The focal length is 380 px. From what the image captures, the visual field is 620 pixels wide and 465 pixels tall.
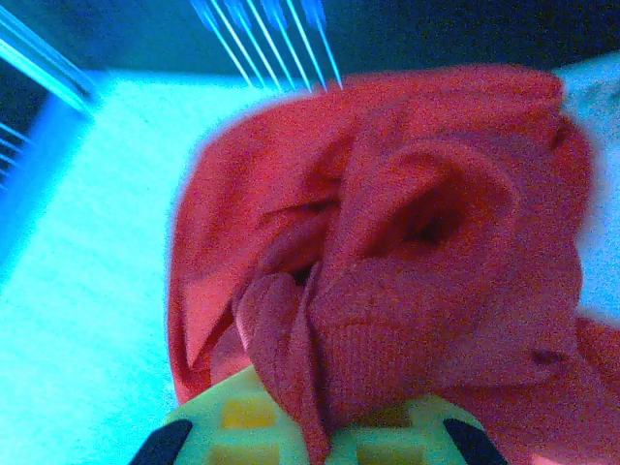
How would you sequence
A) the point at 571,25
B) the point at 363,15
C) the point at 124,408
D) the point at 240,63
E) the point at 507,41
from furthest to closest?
the point at 240,63 > the point at 124,408 > the point at 363,15 > the point at 507,41 > the point at 571,25

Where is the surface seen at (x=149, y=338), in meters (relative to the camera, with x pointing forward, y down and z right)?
(0.344, 0.093, -0.147)

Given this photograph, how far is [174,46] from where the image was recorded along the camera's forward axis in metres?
0.397

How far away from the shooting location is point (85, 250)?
410mm

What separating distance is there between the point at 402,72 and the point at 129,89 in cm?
35.1

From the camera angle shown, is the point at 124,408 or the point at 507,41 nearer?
the point at 507,41

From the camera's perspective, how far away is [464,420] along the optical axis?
0.062 m

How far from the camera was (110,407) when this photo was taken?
334mm

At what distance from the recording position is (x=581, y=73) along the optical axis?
0.255m

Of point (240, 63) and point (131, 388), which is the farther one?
point (240, 63)

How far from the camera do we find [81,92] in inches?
20.65

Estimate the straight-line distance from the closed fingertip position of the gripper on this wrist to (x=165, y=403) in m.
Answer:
0.278

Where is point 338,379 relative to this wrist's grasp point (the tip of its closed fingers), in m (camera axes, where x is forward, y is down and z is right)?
(-0.027, -0.010, 0.003)

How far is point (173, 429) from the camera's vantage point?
0.060 m

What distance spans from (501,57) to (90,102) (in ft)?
1.615

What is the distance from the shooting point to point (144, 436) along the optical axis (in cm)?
31.4

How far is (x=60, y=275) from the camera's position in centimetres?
41.1

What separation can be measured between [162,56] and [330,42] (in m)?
0.218

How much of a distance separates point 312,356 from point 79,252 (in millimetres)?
429

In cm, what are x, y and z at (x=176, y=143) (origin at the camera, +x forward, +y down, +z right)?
(41.5, -10.2, -14.8)

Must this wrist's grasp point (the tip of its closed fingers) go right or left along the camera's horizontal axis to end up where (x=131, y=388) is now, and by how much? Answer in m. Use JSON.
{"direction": "left", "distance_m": 0.161}

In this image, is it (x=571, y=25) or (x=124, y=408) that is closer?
(x=571, y=25)

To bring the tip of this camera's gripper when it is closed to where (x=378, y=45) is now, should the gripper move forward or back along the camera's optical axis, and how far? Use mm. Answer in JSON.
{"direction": "forward", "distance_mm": 205}

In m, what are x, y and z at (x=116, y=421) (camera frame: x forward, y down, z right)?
(0.328, 0.162, -0.170)

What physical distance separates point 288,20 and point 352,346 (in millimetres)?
311

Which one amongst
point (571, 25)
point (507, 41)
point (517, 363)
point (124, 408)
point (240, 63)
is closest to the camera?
point (517, 363)

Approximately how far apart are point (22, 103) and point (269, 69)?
383 mm
